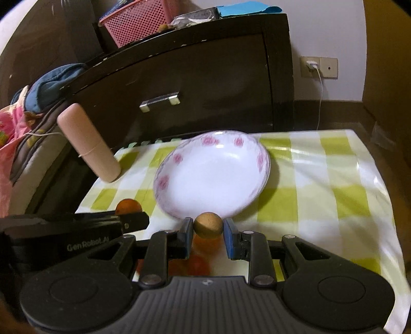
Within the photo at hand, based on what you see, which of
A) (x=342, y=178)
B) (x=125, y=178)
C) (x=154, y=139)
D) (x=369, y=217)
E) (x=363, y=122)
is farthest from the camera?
(x=363, y=122)

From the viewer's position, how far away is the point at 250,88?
1.118 feet

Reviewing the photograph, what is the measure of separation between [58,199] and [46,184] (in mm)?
54

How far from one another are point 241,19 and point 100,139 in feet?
1.15

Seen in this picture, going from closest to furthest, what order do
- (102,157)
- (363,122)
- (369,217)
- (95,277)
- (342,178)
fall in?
1. (95,277)
2. (369,217)
3. (342,178)
4. (102,157)
5. (363,122)

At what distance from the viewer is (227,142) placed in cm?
34.1

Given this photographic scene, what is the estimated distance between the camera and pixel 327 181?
24.4 cm

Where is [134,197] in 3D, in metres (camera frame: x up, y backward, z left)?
(-0.036, -0.345, 0.139)

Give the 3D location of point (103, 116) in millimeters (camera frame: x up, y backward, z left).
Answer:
(161, -429, 269)

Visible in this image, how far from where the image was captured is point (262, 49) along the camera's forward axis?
0.27 meters

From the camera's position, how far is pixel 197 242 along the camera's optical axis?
0.24 m

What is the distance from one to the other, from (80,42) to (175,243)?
0.80m

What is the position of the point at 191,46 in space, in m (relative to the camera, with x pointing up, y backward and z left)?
(0.239, -0.288, 0.028)

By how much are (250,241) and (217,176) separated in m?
0.22

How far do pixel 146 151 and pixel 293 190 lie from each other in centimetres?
33.0

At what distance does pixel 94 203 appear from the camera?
0.36 metres

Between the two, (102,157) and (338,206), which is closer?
(338,206)

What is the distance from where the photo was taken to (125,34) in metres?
0.44

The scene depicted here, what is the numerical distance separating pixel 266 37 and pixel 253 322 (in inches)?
14.35

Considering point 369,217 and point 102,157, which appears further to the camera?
point 102,157

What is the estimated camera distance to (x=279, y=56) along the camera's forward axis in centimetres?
27.7

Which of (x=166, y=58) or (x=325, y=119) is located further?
(x=325, y=119)

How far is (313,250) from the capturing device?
73 millimetres
